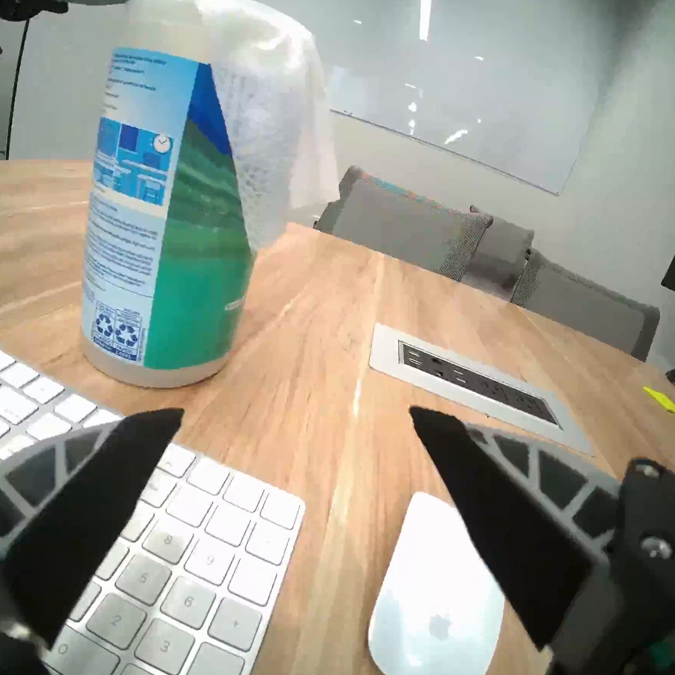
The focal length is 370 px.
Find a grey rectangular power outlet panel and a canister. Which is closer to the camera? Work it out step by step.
Grey rectangular power outlet panel: at (479, 391), depth: about 37.2 cm
Canister: at (167, 221), depth: about 18.4 cm
Compare the depths: 18.4 < 37.2
Closer to the camera: canister
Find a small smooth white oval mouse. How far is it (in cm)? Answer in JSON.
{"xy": [431, 618], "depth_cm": 13.4}
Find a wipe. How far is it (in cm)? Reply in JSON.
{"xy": [268, 120], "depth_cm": 16.4}
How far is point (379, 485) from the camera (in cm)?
21.6
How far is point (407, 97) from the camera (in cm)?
224.1
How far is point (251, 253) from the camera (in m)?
0.228
